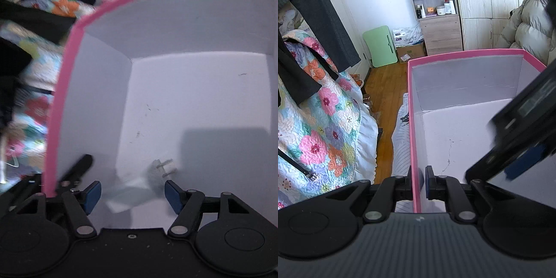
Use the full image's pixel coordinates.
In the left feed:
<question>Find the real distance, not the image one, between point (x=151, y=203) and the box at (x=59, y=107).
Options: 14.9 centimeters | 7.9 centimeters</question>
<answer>14.9 centimeters</answer>
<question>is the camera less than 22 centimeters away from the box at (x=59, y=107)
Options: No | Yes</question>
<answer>Yes</answer>
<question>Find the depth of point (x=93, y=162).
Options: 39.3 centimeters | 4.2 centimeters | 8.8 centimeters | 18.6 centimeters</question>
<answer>18.6 centimeters</answer>
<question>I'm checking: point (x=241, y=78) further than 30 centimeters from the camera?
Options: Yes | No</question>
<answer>No</answer>
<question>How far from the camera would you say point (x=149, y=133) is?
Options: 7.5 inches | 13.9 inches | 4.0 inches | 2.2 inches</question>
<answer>7.5 inches</answer>
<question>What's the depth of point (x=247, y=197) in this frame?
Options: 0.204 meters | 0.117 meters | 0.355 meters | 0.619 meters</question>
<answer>0.117 meters</answer>
